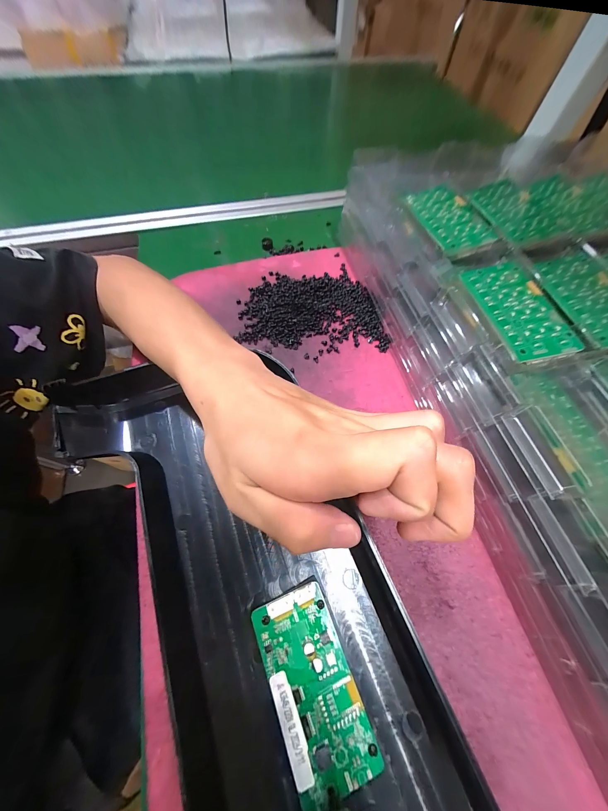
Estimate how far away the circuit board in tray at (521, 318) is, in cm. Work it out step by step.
Edges: (460, 271), (583, 349)
Real span ≈ 11.0 cm
Span in pixels = √((583 − 460)² + (349 − 271)²) = 146 px
Focal length ≈ 270 px
Depth = focal length × real span / span in pixels = 270 × 11.0 / 146 = 20.3 cm
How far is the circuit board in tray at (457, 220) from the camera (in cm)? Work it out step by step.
Edges: (405, 198), (497, 238)
Real span ≈ 9.4 cm
Span in pixels = √((497 − 405)² + (238 − 198)²) = 100 px
Depth = focal length × real span / span in pixels = 270 × 9.4 / 100 = 25.4 cm
